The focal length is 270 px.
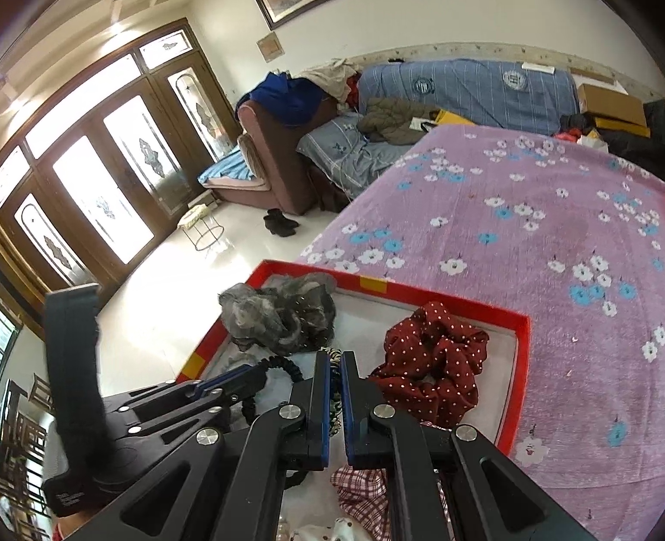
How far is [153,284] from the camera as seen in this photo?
2210mm

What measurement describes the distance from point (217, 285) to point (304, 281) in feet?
5.740

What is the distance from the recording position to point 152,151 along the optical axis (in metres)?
2.422

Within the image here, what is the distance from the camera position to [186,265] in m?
2.186

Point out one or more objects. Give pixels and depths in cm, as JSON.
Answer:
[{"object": "red polka-dot scrunchie", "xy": [430, 363], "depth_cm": 15.8}]

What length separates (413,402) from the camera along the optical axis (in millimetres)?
149

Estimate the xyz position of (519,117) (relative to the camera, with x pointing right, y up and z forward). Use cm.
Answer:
(97.1, 82.4, 95.3)

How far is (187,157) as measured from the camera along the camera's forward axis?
278.5 centimetres

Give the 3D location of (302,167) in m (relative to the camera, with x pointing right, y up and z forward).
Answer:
(-0.203, 0.704, 1.716)

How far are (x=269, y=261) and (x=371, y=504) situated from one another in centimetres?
24.3

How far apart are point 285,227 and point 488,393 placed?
1.780m

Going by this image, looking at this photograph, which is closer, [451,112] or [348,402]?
[348,402]

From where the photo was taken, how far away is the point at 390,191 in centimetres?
36.7

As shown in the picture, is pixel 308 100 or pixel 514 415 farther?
pixel 308 100

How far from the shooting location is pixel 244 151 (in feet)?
5.341

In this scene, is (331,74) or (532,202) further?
(331,74)

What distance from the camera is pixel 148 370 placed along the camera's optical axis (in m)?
1.435

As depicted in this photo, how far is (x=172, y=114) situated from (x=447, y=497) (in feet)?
12.155
